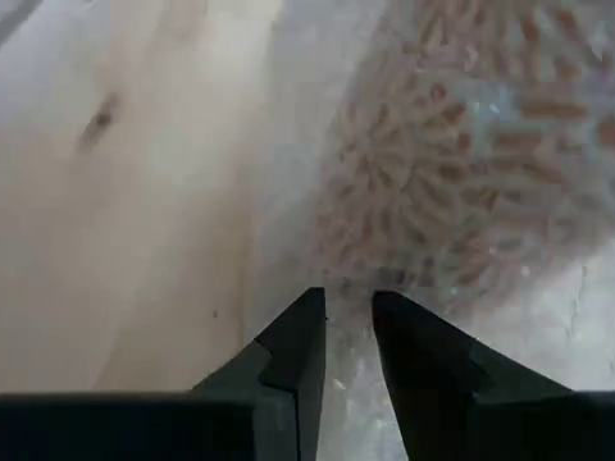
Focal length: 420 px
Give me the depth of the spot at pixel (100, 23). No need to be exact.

19 centimeters

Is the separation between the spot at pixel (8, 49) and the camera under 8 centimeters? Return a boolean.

false

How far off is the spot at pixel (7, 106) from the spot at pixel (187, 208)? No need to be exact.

8 centimeters

